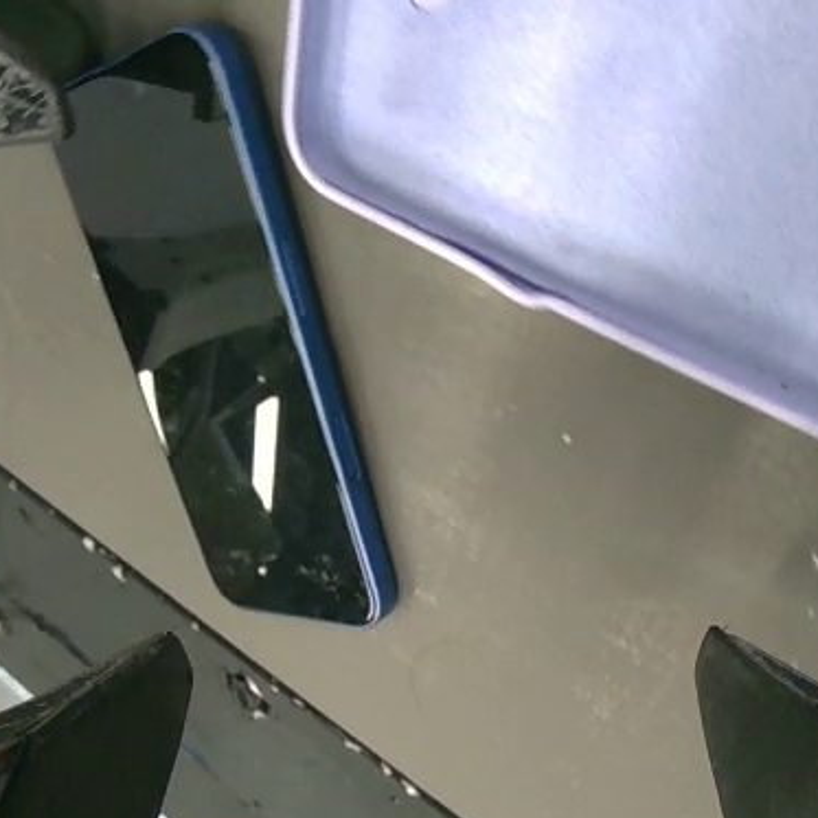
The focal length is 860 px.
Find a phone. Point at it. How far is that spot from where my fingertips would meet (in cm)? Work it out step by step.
Where the fingertips would meet: pixel (443, 650), depth ≈ 14.9 cm
Phone: pixel (169, 163), depth ≈ 20.0 cm
Ahead = object depth − fingertip depth = 20.0 − 14.9 = 5.1 cm
Right of the fingertips ≈ -6.5 cm
Down from the fingertips ≈ -10.7 cm
Total distance = √(ahead² + right² + down²) = √(5.1² + (-6.5)² + (-10.7)²) = 13.5 cm
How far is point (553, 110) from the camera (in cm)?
14.9
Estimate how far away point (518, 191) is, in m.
0.159
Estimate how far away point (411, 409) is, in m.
0.200
